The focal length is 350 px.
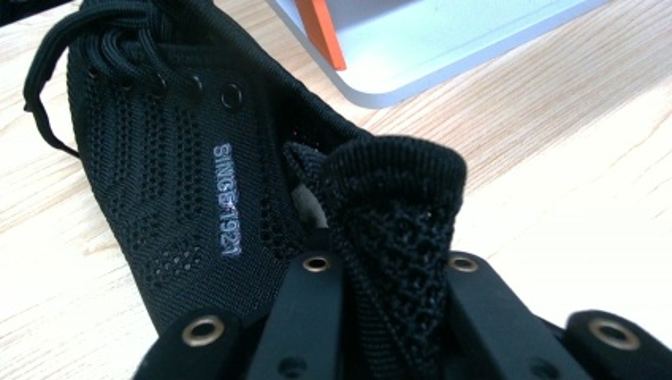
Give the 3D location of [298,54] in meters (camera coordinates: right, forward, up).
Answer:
(-0.025, 0.232, 0.092)

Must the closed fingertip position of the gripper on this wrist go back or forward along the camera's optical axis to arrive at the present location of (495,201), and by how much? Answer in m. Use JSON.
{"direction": "forward", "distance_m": 0.056}

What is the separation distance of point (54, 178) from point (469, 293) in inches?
8.87

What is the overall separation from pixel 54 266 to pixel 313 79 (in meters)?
0.171

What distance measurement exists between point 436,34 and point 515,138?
3.47 inches

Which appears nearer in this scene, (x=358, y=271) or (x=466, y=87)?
(x=358, y=271)

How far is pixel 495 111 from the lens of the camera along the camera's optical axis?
0.647 ft

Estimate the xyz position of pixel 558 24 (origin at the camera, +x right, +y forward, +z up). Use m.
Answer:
(0.149, 0.229, 0.111)

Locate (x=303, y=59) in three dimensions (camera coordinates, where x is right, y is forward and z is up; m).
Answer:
(-0.022, 0.229, 0.087)

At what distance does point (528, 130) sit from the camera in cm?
18.9

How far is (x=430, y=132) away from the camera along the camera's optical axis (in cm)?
19.3

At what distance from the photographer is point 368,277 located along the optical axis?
74mm

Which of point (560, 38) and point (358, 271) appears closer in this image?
point (358, 271)

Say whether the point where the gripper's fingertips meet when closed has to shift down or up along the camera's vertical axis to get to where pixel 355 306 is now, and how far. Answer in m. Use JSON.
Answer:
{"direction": "down", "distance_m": 0.018}

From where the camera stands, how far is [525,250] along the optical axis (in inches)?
6.15

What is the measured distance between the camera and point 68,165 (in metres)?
0.196

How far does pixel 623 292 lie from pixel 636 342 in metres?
0.117

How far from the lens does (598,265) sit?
15.1cm

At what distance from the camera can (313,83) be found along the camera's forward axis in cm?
21.7

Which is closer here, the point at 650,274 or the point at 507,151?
the point at 650,274

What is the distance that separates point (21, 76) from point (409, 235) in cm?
30.0

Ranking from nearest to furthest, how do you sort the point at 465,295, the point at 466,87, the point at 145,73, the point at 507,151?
the point at 465,295, the point at 145,73, the point at 507,151, the point at 466,87

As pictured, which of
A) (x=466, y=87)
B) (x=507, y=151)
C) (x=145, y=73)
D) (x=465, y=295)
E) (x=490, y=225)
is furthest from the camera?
(x=466, y=87)

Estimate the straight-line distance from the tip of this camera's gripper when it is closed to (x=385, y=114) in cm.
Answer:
10.4

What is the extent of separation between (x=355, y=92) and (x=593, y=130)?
0.132m

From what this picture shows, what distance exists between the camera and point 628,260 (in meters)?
0.151

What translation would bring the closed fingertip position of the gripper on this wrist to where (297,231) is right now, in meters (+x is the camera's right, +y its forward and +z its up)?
(-0.022, 0.000, -0.006)
